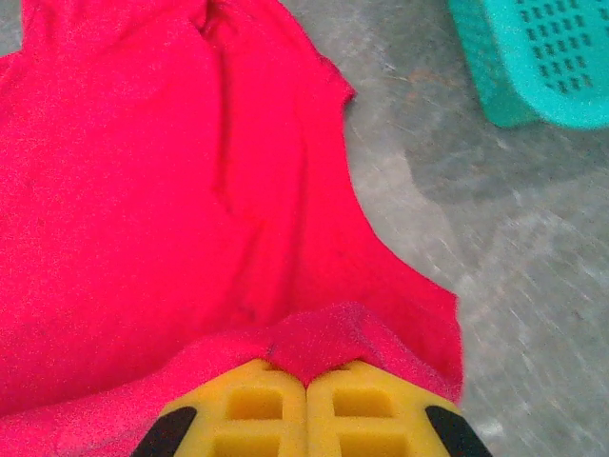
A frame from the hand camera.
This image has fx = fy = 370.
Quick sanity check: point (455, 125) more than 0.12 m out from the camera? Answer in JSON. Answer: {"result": true}
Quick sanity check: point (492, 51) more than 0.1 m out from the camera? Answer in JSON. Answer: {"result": true}
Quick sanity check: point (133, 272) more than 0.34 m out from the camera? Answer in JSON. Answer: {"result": false}
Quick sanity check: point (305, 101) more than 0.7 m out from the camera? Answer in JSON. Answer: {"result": false}
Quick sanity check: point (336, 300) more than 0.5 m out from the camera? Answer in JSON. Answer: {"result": false}
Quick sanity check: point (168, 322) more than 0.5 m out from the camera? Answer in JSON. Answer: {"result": false}
